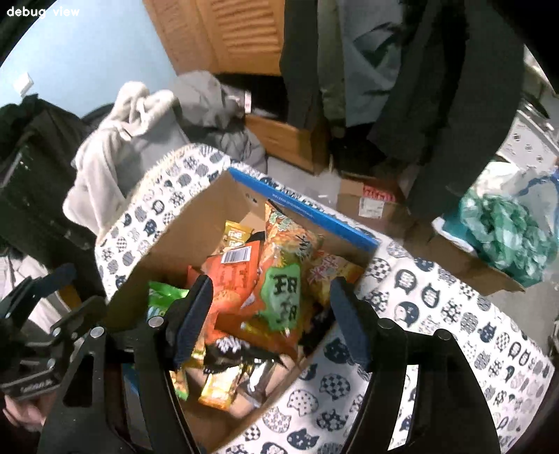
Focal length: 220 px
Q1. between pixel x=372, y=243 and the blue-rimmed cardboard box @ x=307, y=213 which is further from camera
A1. The blue-rimmed cardboard box @ x=307, y=213.

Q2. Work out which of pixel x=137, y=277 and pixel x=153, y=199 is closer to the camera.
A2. Pixel x=137, y=277.

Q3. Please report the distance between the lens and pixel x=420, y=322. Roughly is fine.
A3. ~22 cm.

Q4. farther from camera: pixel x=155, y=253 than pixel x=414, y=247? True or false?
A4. False.

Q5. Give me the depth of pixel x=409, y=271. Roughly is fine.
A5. ~26 cm.

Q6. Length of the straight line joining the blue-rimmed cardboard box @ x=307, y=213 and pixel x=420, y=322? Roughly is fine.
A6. ~22 cm.

